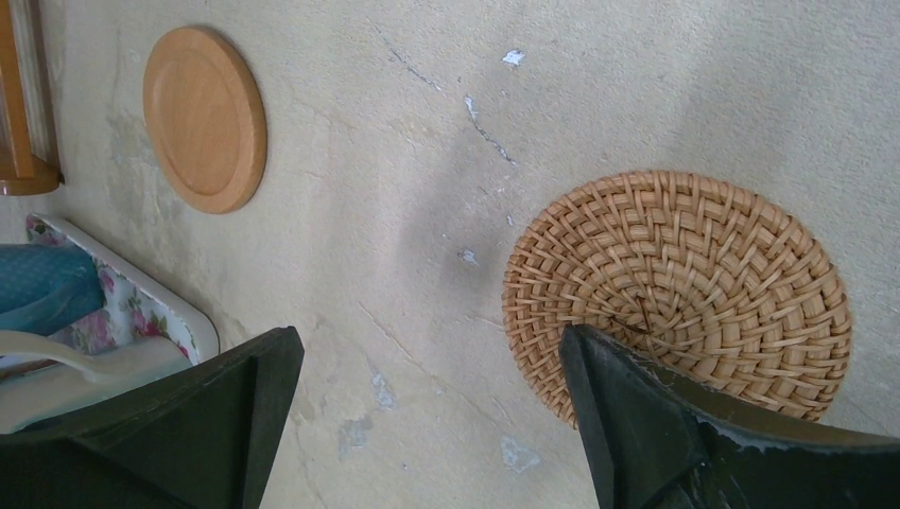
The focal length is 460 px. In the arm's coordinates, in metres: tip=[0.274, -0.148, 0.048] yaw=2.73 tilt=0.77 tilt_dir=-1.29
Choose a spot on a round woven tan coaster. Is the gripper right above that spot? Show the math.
Round woven tan coaster: at (663, 259)
Going straight down, the gripper lands at: (483, 304)
Gap right in the image ≈ 0.062 m
Gap up in the image ≈ 0.027 m
Image right, in the arm's axes = (cos(yaw), sin(yaw)) = (cos(2.73), sin(2.73)) = (-0.916, 0.400)
Image up, in the arm's axes = (-sin(yaw), cos(yaw)) = (-0.400, -0.916)
Move = gap right × image right + gap up × image up = 0.062 × (-0.916, 0.400) + 0.027 × (-0.400, -0.916) = (-0.068, 0.000) m
Target = tip + move = (0.274, -0.148) + (-0.068, 0.000) = (0.206, -0.148) m
Length of the move = √((-0.068)² + 0.000²) = 0.068 m
Lined up (within 0.02 m)? 0.068 ≥ 0.02, so no
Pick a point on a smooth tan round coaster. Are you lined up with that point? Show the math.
Smooth tan round coaster: at (204, 116)
Going straight down, the gripper lands at: (483, 304)
Gap right in the image ≈ -0.149 m
Gap up in the image ≈ 0.071 m
Image right, in the arm's axes = (cos(yaw), sin(yaw)) = (cos(2.73), sin(2.73)) = (-0.916, 0.400)
Image up, in the arm's axes = (-sin(yaw), cos(yaw)) = (-0.400, -0.916)
Move = gap right × image right + gap up × image up = -0.149 × (-0.916, 0.400) + 0.071 × (-0.400, -0.916) = (0.108, -0.125) m
Target = tip + move = (0.274, -0.148) + (0.108, -0.125) = (0.382, -0.273) m
Length of the move = √(0.108² + (-0.125)²) = 0.165 m
Lined up (within 0.02 m)? 0.165 ≥ 0.02, so no
